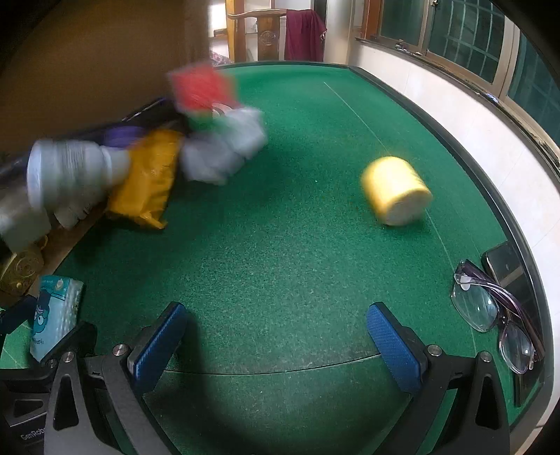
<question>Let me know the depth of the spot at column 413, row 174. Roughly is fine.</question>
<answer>The spot at column 413, row 174 sits about 12 cm away.</answer>
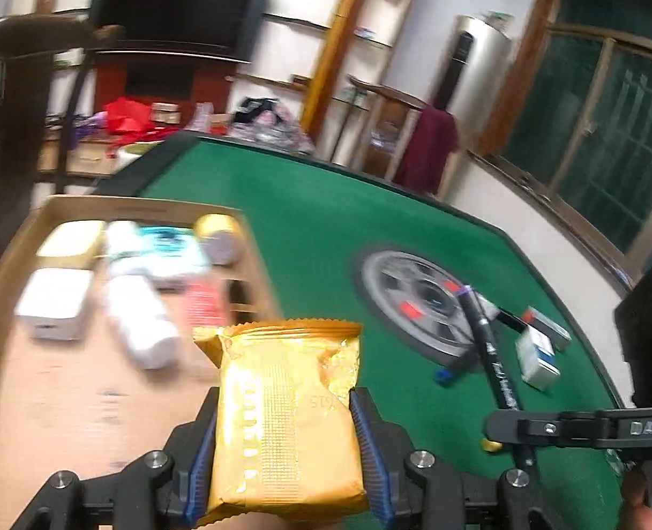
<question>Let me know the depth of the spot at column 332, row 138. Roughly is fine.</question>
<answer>The spot at column 332, row 138 sits about 224 cm away.</answer>
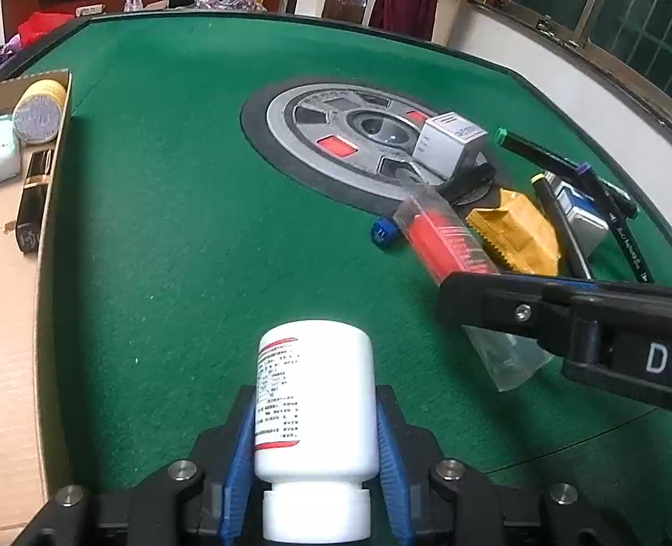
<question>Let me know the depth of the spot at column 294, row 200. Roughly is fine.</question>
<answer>The spot at column 294, row 200 sits about 22 cm away.</answer>
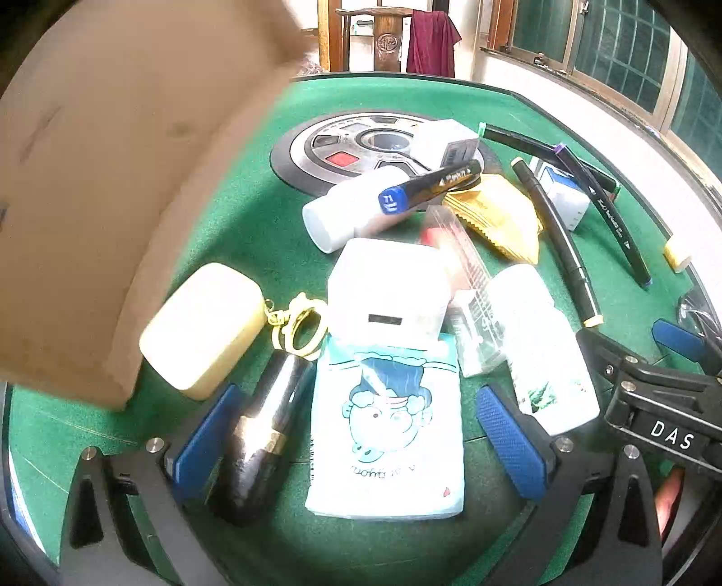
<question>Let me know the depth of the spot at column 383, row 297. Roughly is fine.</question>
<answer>The spot at column 383, row 297 sits about 10 cm away.</answer>
